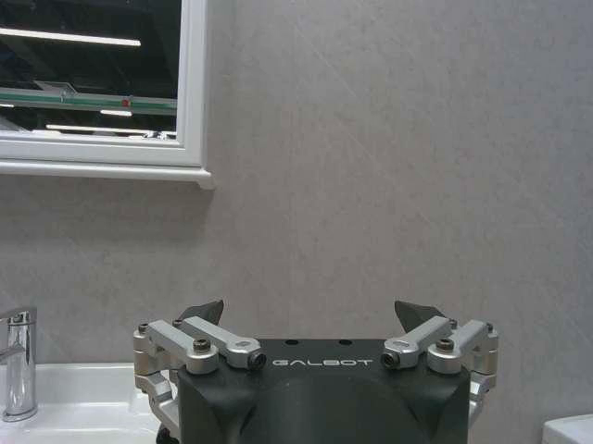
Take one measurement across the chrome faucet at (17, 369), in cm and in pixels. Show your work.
True size ≈ 19.3 cm
Edges: (17, 310), (18, 420)
Size in the image = √((18 − 17)² + (420 − 310)²) = 110 px
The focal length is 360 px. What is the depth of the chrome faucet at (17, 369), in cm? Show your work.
Distance = focal length × true size / size in the image = 360 × 19.3 / 110 = 63.2 cm
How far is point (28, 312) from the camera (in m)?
0.63
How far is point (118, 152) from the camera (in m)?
0.65
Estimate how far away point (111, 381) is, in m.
0.70
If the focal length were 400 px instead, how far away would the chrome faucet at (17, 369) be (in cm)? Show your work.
Distance = focal length × true size / size in the image = 400 × 19.3 / 110 = 70.2 cm
